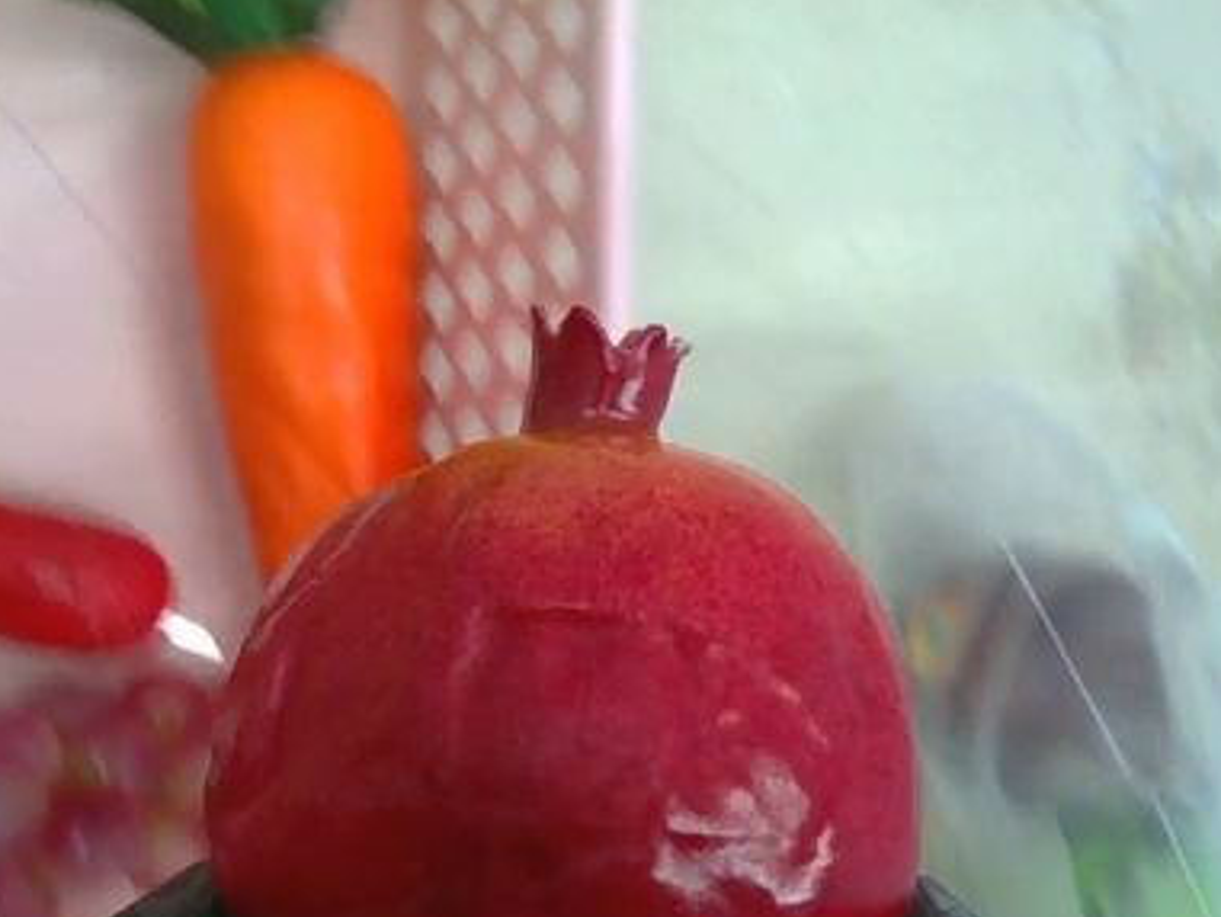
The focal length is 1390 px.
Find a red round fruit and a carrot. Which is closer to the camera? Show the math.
Red round fruit: pixel (568, 819), depth ≈ 11.0 cm
Carrot: pixel (306, 232), depth ≈ 26.1 cm
Depths: 11.0 < 26.1
Answer: red round fruit
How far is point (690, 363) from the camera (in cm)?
36.3
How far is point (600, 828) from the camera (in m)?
0.110
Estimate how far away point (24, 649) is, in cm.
26.8
